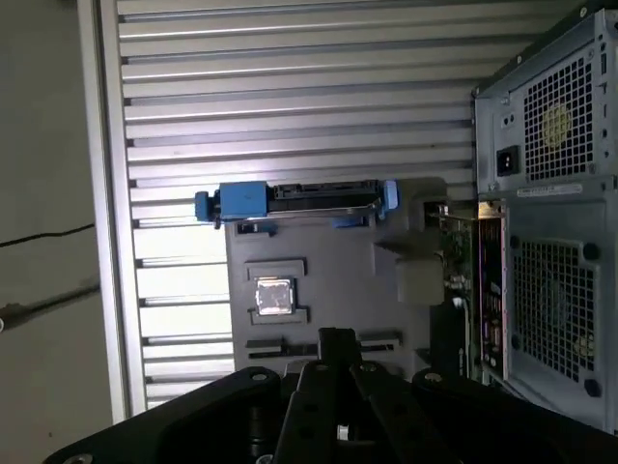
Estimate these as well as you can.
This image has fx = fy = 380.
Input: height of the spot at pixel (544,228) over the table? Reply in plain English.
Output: Relative to the table, the height of the spot at pixel (544,228) is 11.1 cm.
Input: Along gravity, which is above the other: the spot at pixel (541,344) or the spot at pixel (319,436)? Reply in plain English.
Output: Of the spot at pixel (541,344) and the spot at pixel (319,436), the spot at pixel (319,436) is higher.
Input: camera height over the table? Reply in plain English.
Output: The lens's height over the table is 37.6 cm.
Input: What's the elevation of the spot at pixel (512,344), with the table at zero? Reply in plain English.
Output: Relative to the table, the height of the spot at pixel (512,344) is 6.9 cm.
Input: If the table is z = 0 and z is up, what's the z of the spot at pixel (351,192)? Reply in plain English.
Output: The spot at pixel (351,192) is 15.4 cm above the table.
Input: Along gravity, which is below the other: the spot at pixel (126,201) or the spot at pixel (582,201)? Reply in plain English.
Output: The one that's lower is the spot at pixel (126,201).
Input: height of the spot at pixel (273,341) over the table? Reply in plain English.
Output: Measured up from the table, the spot at pixel (273,341) is at 1.7 cm.
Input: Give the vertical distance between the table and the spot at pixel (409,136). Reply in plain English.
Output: Measured up from the table, the spot at pixel (409,136) is at 0.0 cm.
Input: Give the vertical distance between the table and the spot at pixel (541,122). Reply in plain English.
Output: Measured up from the table, the spot at pixel (541,122) is at 8.9 cm.
